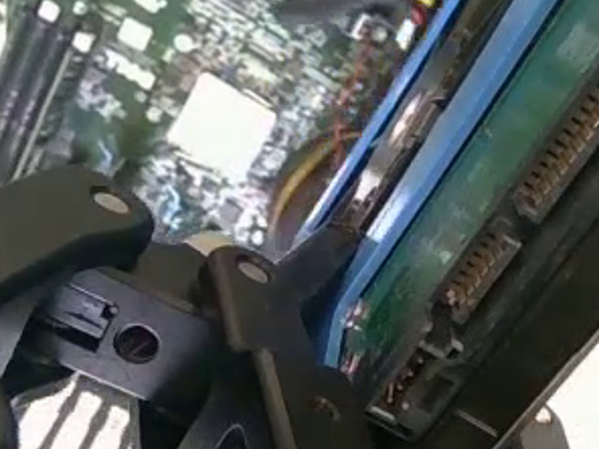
### which is deeper the disk at (x=565, y=134) or the spot at pixel (x=371, y=306)
Reply in plain English.
The spot at pixel (x=371, y=306) sits farther back.

### From where this photo was taken, how far away is the spot at pixel (x=29, y=106)? Roughly is fine. Reply in plain English.
The depth is 0.45 m.

### How far into the scene is the spot at pixel (x=187, y=447), counting from the camera? Roughly is fine. Reply in plain English.
0.09 m from the camera.

### distance from the disk at (x=565, y=134) to the spot at pixel (x=88, y=332)? Roughly is fine. Reply in plain English.
Roughly 0.06 m.

